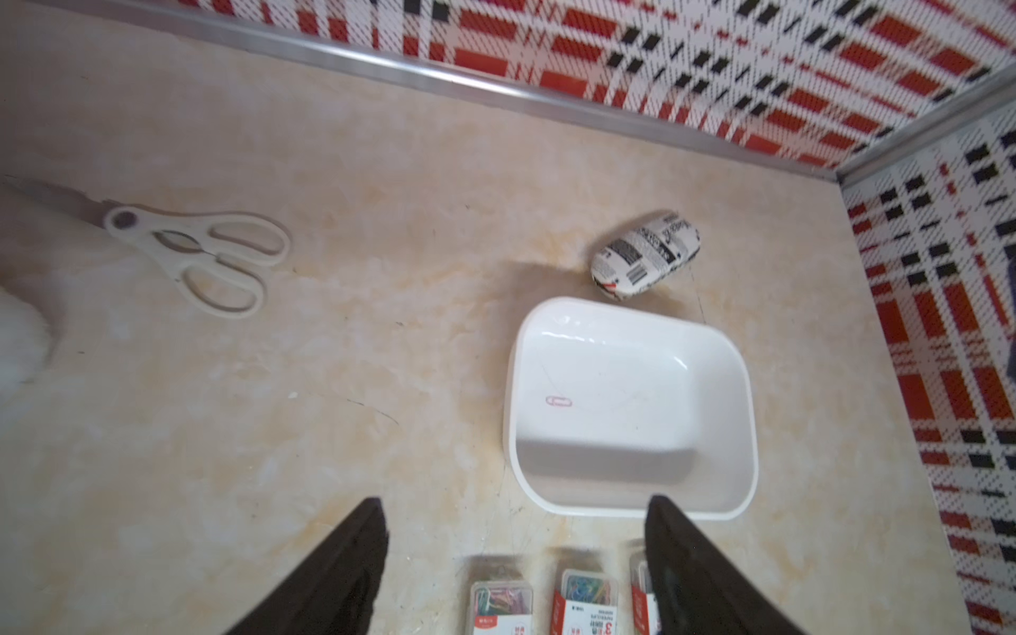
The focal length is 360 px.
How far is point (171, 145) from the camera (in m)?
0.310
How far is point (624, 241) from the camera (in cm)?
40.2
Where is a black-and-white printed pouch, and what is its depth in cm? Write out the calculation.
Location: (646, 255)
Opposite edges: (628, 230), (662, 280)
Span in pixels = sqrt((662 - 628)^2 + (280 - 230)^2) = 60 px
Physical span: about 6.5 cm
Distance from the camera = focal length * physical span / span in pixels = 360 * 6.5 / 60 = 39.0 cm
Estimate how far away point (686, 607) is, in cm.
7.6
